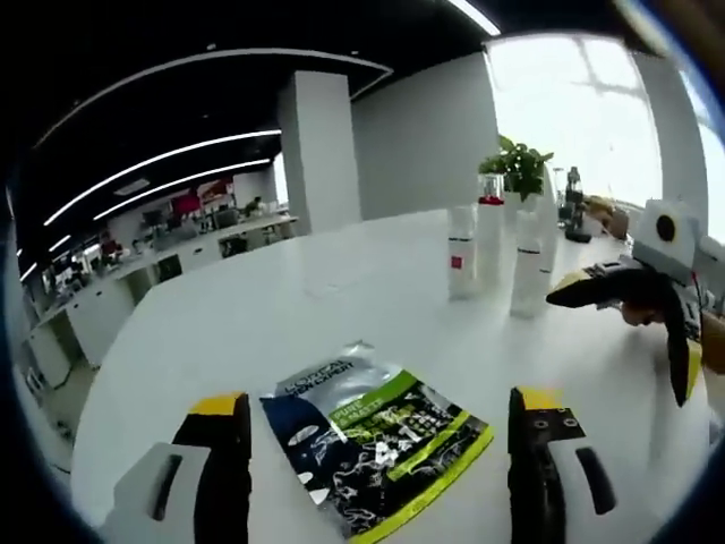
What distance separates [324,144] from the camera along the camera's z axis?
2.371 metres

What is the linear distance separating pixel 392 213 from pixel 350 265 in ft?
10.130

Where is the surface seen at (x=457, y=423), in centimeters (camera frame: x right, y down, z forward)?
(5.8, 9.6, 14.2)

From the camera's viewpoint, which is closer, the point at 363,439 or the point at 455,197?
the point at 363,439

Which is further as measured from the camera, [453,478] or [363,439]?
[363,439]

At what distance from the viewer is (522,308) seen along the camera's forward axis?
25.1cm

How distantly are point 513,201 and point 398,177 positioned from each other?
100.39 inches

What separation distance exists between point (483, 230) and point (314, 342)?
11.46 inches

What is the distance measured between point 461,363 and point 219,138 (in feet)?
16.602

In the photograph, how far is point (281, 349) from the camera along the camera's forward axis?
9.86 inches

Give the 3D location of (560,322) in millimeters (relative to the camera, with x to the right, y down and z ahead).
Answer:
(229, 44, 229)

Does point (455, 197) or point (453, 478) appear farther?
point (455, 197)

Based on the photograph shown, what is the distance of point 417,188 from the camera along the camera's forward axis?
2876mm

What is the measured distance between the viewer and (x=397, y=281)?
0.398 m

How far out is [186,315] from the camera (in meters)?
0.350

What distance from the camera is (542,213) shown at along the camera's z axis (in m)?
0.200

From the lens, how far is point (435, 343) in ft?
0.777

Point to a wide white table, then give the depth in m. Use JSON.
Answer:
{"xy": [261, 306], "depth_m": 0.359}
